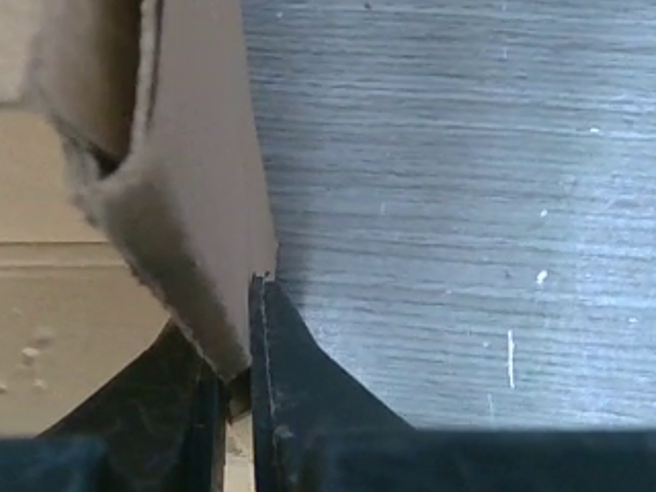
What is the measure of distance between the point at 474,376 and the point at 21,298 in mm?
132

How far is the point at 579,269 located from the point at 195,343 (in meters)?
0.15

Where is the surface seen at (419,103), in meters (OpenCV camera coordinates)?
(0.024, -0.039, 0.221)

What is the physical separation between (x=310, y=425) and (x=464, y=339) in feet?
0.51

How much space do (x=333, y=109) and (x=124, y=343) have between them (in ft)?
0.29

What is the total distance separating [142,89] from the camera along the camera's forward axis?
7.8 centimetres

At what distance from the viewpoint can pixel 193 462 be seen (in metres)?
0.09

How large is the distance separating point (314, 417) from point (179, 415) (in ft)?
0.05

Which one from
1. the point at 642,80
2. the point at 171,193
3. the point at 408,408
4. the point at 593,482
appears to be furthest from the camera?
the point at 408,408

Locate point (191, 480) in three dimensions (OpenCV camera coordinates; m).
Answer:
(-0.014, 0.024, 0.082)

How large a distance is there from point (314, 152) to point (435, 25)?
0.05 metres

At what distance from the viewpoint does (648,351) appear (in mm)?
229

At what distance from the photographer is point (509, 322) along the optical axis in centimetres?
23.1

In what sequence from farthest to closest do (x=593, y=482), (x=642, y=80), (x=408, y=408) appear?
(x=408, y=408)
(x=642, y=80)
(x=593, y=482)

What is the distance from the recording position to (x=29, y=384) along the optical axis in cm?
22.8

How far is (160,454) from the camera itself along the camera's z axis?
0.235 feet

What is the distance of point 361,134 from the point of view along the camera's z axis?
0.22 meters

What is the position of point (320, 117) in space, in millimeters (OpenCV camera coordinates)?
(-2, -36, 223)

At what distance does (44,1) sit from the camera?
0.218 ft

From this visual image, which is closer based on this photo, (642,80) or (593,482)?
(593,482)

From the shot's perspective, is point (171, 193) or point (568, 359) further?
point (568, 359)

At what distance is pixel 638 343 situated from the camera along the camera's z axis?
22.9 cm
